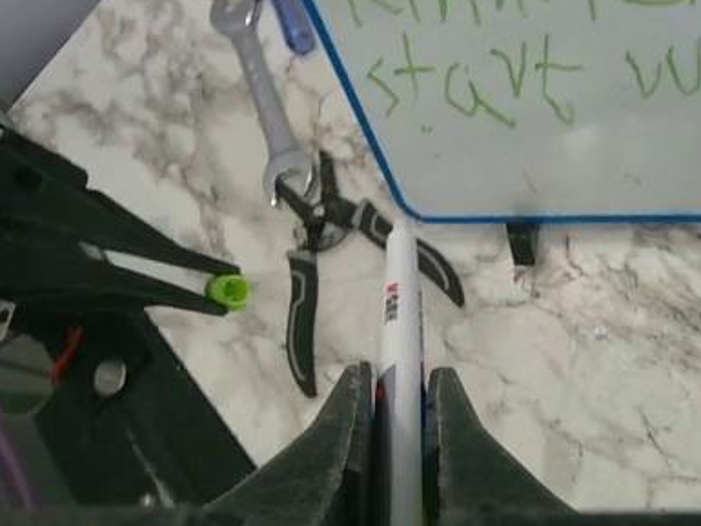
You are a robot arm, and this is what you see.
the spot at pixel (73,270) depth value (cm) = 26.0
proximity winner the spot at pixel (392,33) vs the spot at pixel (117,244) = spot at pixel (117,244)
distance from camera to the spot at pixel (286,68) (cm) = 57.5
viewer distance to the spot at pixel (203,452) (cm) = 50.2
closer: the spot at pixel (583,77) or the spot at pixel (507,171) = spot at pixel (583,77)
estimated 3D distance, the spot at pixel (286,68) to the spot at pixel (73,270) (cm) = 35.4
line length the spot at pixel (583,77) to the spot at pixel (203,452) (cm) = 34.9
